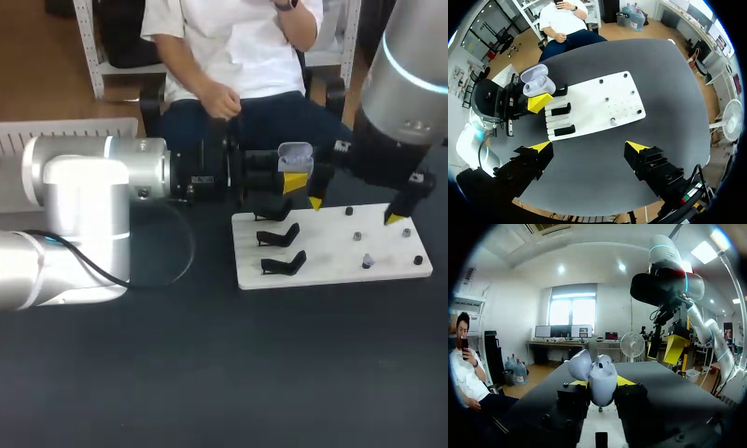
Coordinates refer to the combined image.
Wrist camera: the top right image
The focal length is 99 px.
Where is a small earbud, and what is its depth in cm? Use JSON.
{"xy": [612, 122], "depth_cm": 23.6}
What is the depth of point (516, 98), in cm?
16.0
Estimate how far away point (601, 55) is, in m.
0.332
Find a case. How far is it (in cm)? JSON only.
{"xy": [537, 82], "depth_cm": 12.5}
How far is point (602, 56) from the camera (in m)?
0.330
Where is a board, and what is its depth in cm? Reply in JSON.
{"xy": [592, 98], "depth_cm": 28.9}
